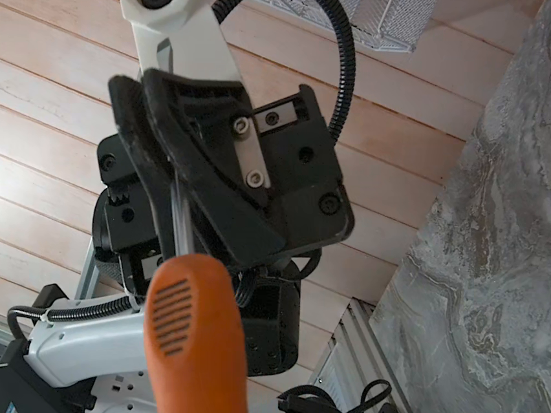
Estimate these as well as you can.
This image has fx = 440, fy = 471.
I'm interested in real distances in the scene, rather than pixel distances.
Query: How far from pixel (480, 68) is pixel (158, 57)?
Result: 23.1 in
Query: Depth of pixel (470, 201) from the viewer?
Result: 22.3 in
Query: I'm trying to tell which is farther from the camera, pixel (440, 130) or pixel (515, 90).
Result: pixel (440, 130)
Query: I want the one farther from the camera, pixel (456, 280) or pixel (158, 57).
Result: pixel (456, 280)
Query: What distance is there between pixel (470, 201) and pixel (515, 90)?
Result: 5.0 in
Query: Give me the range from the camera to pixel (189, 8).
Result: 7.5 in
